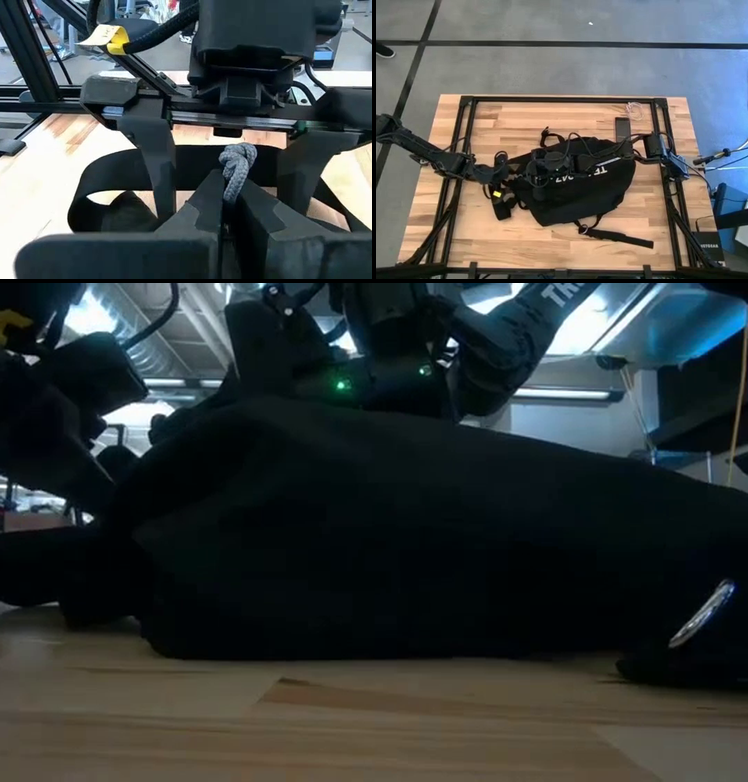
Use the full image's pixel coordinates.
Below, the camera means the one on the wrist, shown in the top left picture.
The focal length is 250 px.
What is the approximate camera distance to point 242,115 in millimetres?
163

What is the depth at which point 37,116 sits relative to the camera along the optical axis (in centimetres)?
42.0

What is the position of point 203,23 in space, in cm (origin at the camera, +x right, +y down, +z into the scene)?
(0.8, -5.2, 11.3)

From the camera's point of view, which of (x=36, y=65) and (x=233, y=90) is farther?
(x=36, y=65)

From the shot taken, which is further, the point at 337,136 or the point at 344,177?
the point at 344,177

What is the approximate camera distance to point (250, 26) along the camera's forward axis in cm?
10.6

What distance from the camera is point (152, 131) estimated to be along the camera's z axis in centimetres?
14.3

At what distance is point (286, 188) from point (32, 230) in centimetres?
23.2

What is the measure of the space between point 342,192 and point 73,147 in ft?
1.06

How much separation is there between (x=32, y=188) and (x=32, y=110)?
188 mm

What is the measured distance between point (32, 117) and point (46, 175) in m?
0.17

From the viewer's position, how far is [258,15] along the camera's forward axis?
0.10 m

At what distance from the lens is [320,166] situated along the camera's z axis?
0.14 meters

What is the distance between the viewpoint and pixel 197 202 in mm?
74

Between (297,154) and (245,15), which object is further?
(297,154)

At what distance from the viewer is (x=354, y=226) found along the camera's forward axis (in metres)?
0.20

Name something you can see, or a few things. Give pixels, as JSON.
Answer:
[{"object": "grey knotted cord", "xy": [236, 164]}]

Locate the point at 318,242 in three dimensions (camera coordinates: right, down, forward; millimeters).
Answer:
(20, 16, 37)
